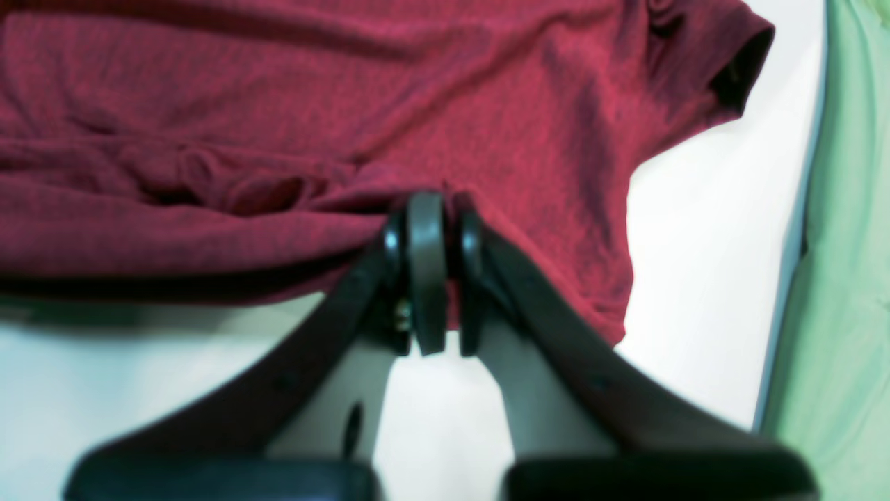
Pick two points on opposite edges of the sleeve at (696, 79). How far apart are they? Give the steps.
Physical size ≈ 5.9 cm
Edges: (648, 79), (756, 79)
Size in the image = 756 − 648 = 108 px
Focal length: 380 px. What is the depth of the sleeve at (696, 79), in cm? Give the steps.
Distance = focal length × physical size ÷ size in the image = 380 × 5.9 ÷ 108 = 20.8 cm
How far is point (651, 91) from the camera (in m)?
0.211
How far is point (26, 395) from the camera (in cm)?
14.0
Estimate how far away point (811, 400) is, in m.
0.253
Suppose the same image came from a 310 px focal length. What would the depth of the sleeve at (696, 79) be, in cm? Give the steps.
Distance = focal length × physical size ÷ size in the image = 310 × 5.9 ÷ 108 = 16.9 cm
